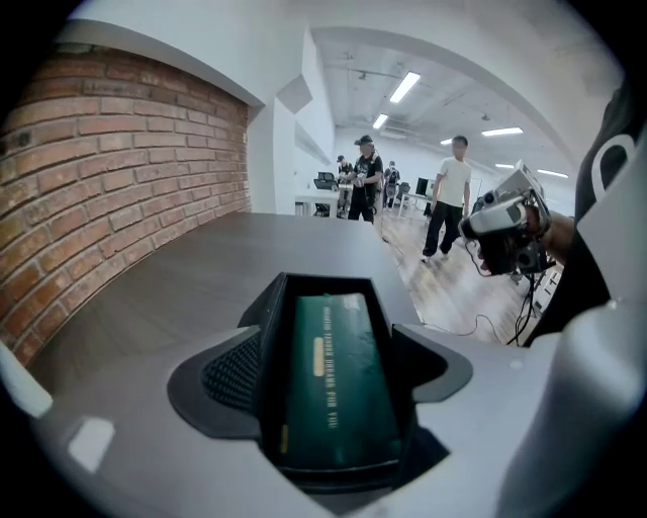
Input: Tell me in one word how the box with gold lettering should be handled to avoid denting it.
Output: Gently
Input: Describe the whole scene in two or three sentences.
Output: A dark green box with gold lettering sits in a black rectangular holder above a grey surface, next to a red brick wall. In the background, several people stand in a bright white room with a wood-look floor and ceiling lights. At the right, someone in dark clothing holds a handheld device with cables.
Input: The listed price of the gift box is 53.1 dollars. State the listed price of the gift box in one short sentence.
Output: The listed price of the gift box is 53.1 dollars.
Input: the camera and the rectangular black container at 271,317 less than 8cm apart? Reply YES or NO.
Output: NO.
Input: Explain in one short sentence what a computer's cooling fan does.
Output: A cooling fan moves air through the computer to keep its parts from overheating.
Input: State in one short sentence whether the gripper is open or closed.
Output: The gripper is open, with its two jaws spread apart.
